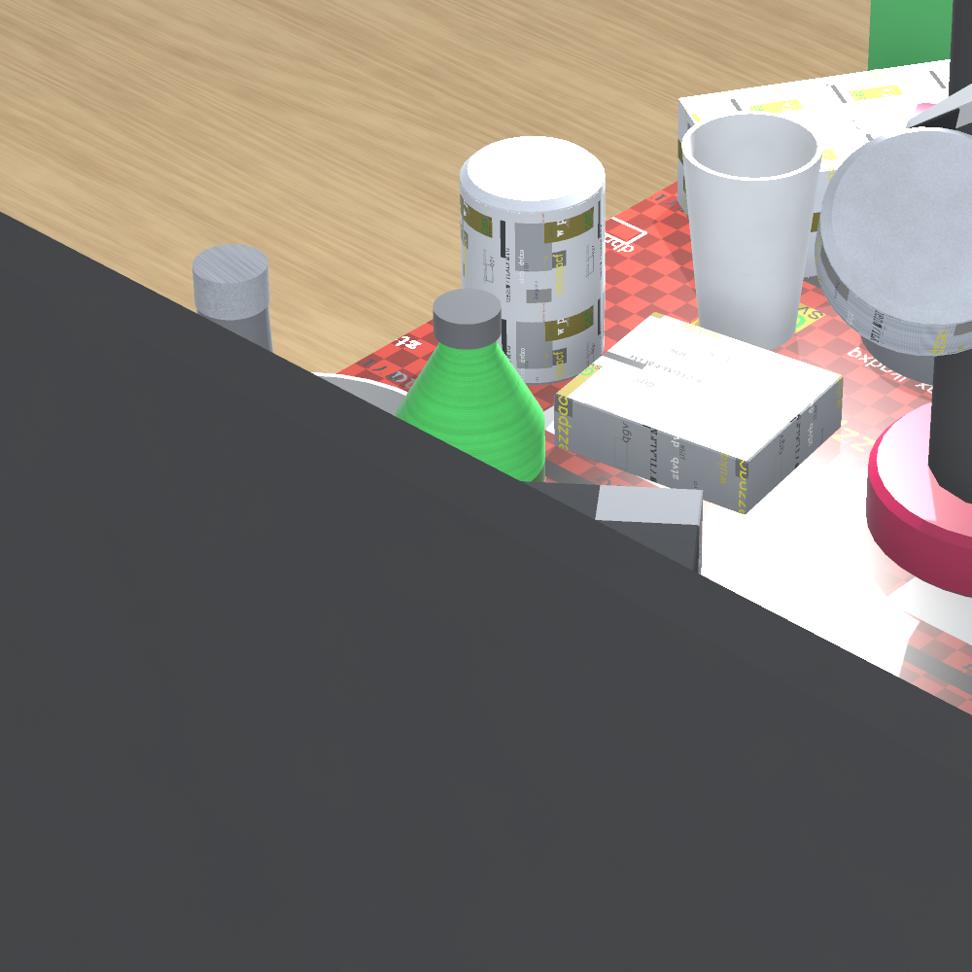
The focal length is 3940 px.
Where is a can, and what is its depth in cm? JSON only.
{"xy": [538, 251], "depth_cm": 198.5}
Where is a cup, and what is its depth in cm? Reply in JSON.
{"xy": [750, 221], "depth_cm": 200.4}
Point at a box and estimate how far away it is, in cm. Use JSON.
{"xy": [698, 411], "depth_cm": 195.5}
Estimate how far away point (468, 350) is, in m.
1.72
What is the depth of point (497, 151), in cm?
201.5
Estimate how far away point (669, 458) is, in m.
1.95
